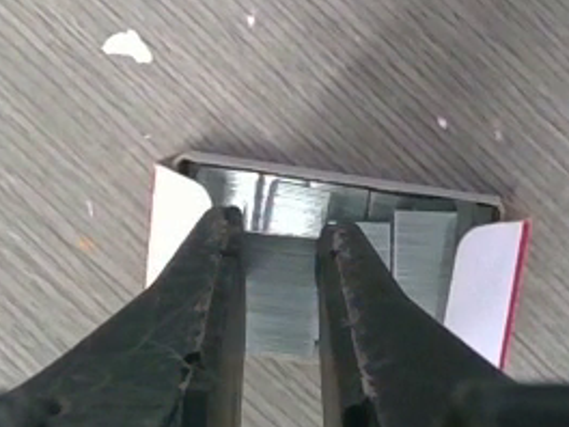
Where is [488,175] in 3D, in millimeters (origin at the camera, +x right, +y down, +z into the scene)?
(42, -8, 193)

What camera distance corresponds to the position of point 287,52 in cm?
19.2

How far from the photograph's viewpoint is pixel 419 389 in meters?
0.082

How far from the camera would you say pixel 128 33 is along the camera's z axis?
0.195 m

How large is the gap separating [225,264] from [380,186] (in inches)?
3.02

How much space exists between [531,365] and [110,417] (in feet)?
0.481

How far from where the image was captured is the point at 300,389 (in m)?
0.214

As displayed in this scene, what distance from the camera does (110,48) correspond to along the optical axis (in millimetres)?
197

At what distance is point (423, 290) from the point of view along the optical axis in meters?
0.185

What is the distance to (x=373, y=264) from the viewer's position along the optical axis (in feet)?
0.396

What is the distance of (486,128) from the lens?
190 millimetres

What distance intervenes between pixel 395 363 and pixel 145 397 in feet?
0.077

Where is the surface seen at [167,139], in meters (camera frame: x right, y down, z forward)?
(-0.025, -0.016, 0.201)

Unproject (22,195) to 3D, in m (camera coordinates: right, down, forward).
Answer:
(-0.058, -0.004, 0.210)

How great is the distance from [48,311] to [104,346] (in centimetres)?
13.0

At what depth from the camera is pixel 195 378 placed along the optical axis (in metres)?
0.085

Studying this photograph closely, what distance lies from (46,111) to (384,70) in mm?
74
